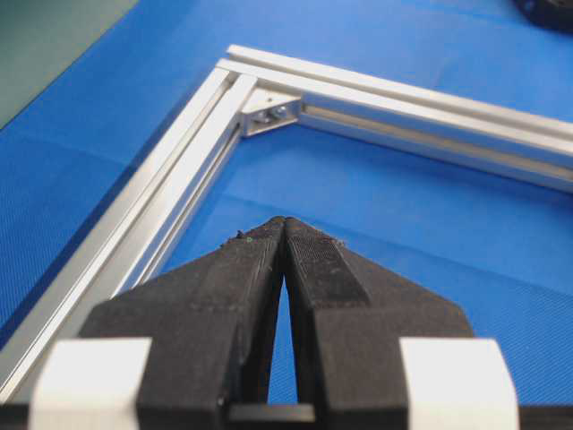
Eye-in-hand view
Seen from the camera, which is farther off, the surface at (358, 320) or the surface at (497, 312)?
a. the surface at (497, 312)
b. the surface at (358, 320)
a. the surface at (497, 312)
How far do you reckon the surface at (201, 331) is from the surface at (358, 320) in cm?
1.9 centimetres
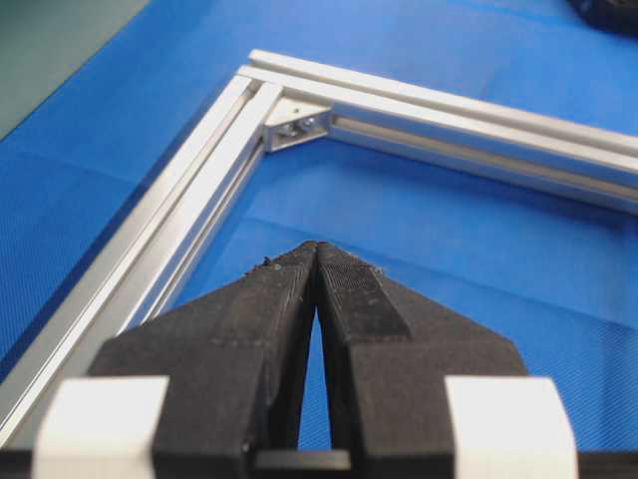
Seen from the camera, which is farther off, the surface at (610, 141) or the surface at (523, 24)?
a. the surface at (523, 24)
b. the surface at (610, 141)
a. the surface at (523, 24)
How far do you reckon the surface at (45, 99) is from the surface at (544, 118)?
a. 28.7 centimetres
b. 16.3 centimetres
a. 28.7 centimetres
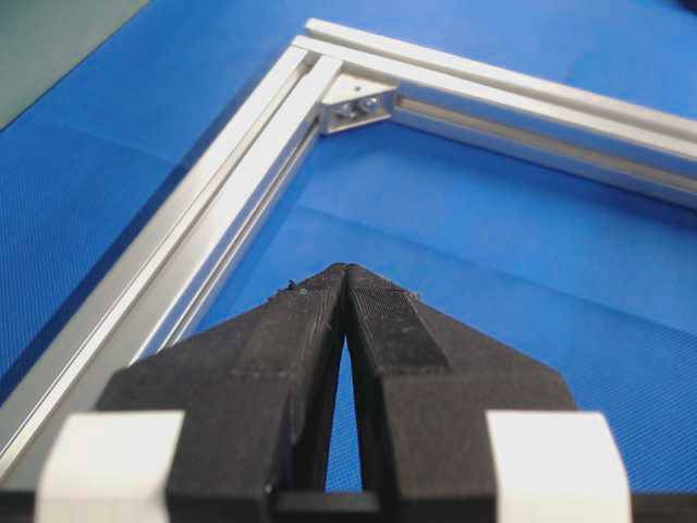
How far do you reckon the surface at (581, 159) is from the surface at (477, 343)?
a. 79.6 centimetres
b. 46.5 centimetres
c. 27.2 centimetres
c. 27.2 centimetres
